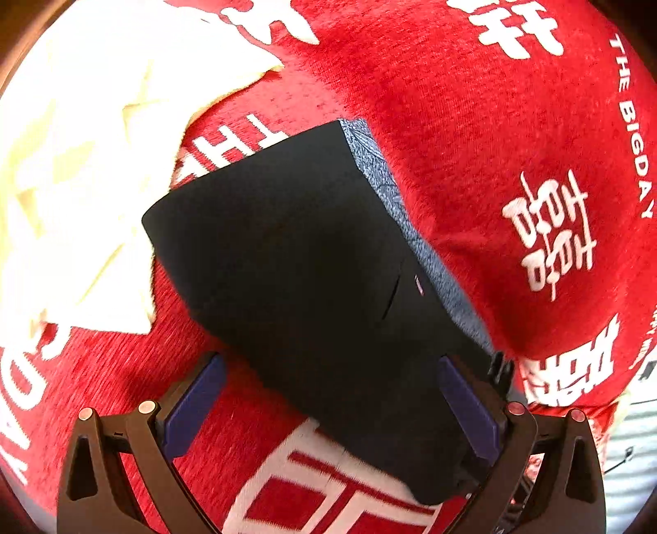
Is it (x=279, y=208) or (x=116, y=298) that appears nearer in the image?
(x=116, y=298)

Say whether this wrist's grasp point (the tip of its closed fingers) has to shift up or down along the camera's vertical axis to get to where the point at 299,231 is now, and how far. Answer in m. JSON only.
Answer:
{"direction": "up", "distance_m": 0.064}

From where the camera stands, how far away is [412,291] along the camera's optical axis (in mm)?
219

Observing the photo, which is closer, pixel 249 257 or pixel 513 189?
pixel 249 257

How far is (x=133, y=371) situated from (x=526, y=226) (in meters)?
0.441

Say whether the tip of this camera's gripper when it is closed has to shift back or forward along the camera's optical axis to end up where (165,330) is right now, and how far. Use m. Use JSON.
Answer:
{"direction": "back", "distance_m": 0.026}

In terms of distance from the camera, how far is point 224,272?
0.119 m

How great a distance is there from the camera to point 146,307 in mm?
98

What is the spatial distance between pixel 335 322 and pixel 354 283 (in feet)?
0.105

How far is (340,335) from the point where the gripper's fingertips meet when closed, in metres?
0.028

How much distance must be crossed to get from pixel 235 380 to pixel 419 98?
0.337 m

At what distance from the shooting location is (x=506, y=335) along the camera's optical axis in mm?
415

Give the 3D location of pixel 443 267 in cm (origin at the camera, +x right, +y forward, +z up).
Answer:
(13.4, 28.2, 1.5)

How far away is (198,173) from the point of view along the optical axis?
120 mm

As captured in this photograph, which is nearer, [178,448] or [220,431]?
[178,448]

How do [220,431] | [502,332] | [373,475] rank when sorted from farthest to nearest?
[502,332] → [373,475] → [220,431]

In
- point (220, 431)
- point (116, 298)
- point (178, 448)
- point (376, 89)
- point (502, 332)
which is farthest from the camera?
point (502, 332)

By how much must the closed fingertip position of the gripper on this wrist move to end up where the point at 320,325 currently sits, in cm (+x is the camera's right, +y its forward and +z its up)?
(-0.6, 1.9, 0.7)

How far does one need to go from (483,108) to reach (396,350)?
29.5 cm

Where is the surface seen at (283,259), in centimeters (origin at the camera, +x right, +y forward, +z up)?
(-2.7, 14.1, 1.1)

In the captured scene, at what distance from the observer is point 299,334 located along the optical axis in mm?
141

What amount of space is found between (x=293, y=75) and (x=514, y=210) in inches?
13.24

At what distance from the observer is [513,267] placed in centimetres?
32.4

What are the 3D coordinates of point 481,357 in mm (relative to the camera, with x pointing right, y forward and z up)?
(202, 288, -105)

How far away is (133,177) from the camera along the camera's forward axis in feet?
0.297

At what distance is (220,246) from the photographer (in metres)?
0.119

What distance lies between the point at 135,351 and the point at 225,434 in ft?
0.217
